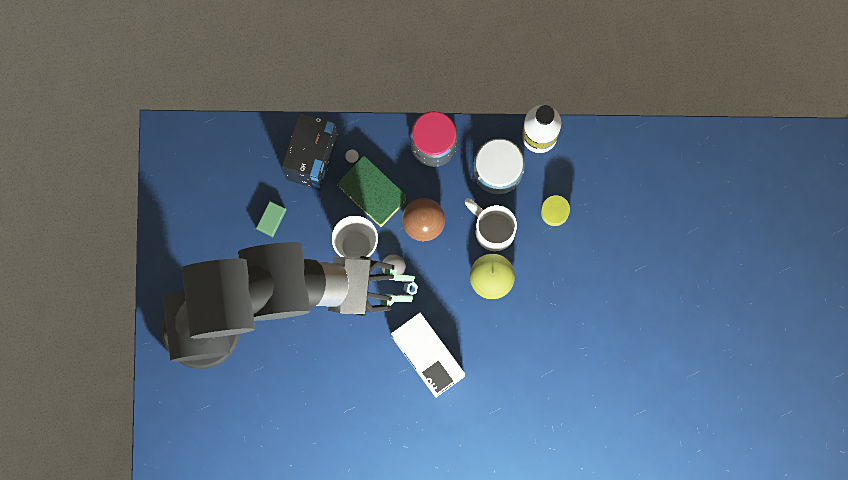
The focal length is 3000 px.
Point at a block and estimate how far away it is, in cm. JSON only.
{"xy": [271, 218], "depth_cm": 500.5}
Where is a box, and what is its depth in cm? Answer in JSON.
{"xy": [310, 151], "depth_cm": 487.6}
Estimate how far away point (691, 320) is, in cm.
501.0
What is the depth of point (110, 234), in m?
5.83
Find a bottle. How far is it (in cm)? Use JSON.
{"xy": [541, 128], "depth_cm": 486.5}
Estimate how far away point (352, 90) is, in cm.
585.7
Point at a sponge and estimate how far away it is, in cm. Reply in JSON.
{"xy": [372, 191], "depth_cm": 500.2}
